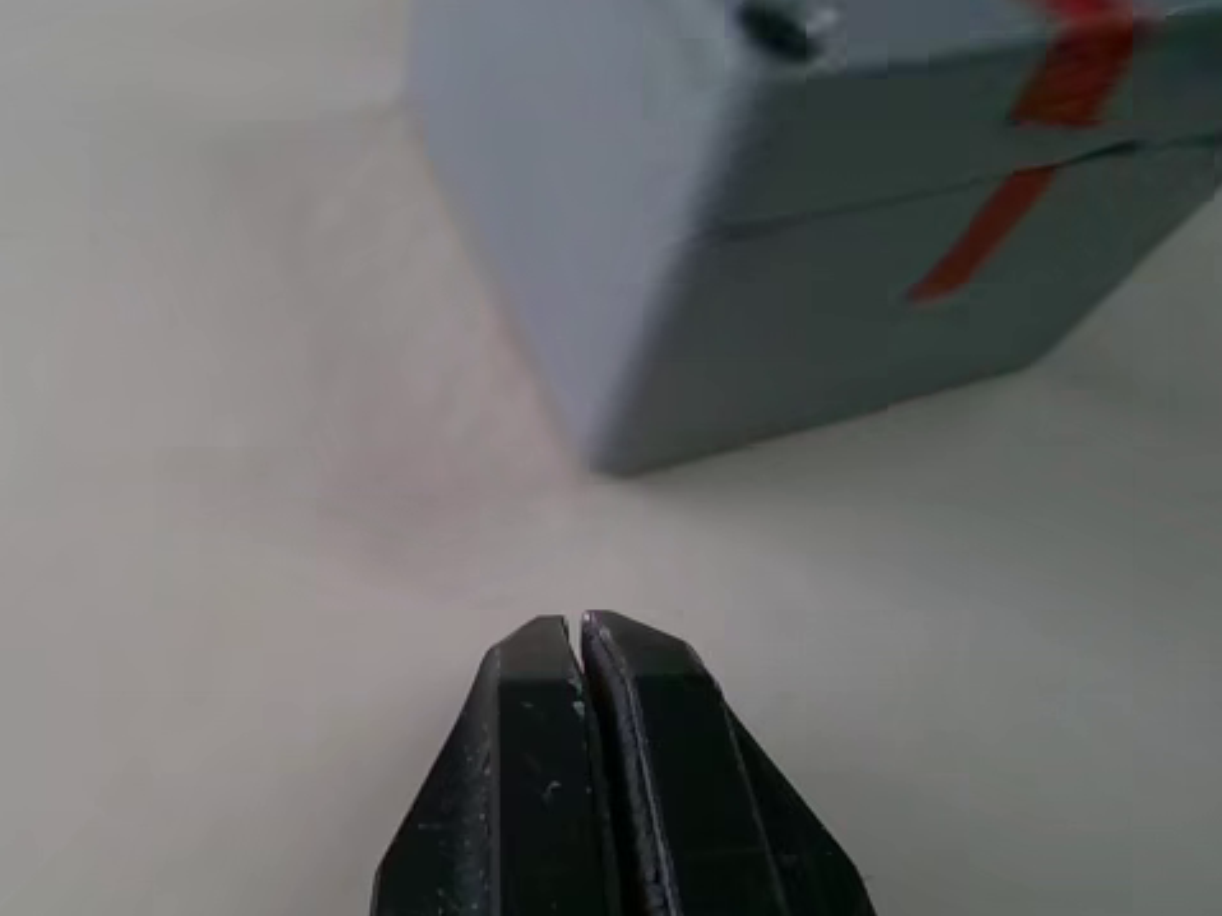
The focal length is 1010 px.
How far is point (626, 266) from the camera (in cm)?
9.8
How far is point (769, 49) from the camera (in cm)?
7.4
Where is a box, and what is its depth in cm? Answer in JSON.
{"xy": [771, 197], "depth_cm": 8.4}
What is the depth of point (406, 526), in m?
0.12
